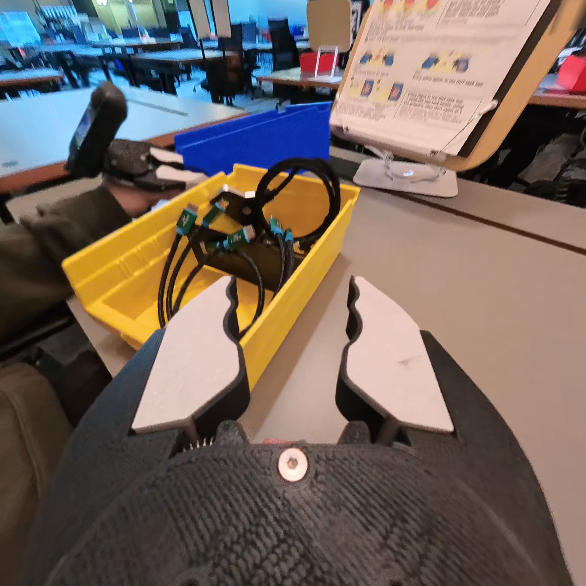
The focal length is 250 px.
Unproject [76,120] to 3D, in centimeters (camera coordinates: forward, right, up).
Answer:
(88.3, -77.7, 62.1)

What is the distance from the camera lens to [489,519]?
0.045 meters

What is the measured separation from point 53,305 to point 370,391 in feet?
1.452

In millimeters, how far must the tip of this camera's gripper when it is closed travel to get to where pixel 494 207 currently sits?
558

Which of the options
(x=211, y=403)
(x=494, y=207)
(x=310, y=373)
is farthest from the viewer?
(x=494, y=207)

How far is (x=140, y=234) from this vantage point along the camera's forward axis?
0.965 ft

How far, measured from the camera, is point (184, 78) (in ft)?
15.187

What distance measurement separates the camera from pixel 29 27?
12.948ft

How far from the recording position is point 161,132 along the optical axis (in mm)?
742

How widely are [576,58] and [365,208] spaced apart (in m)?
1.583

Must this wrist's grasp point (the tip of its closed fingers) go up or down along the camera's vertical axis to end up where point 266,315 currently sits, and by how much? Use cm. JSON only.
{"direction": "down", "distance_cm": 2.5}

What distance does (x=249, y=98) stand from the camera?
469.1cm

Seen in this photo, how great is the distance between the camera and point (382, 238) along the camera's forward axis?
16.94 inches

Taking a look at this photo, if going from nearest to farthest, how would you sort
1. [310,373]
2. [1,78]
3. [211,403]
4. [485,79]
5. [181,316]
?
[211,403], [181,316], [310,373], [485,79], [1,78]

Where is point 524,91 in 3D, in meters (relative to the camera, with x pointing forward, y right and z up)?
(0.349, 0.329, 0.286)

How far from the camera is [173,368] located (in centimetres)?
7.5

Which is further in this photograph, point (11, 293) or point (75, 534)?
point (11, 293)

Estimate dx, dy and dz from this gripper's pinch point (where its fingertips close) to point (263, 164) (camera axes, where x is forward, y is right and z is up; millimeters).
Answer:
(318, -56, 234)

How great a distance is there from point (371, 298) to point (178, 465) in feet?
0.289

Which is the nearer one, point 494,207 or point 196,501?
point 196,501

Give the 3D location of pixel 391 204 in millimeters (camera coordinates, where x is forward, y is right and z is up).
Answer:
(509, 203, 182)

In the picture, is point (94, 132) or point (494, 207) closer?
point (94, 132)

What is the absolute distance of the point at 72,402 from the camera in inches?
10.84

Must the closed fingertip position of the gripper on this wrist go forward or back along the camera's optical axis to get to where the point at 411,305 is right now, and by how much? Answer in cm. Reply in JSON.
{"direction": "forward", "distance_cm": 18.2}

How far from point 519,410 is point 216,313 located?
0.984 feet

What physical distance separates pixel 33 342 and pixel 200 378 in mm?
411

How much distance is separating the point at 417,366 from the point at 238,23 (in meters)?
4.327
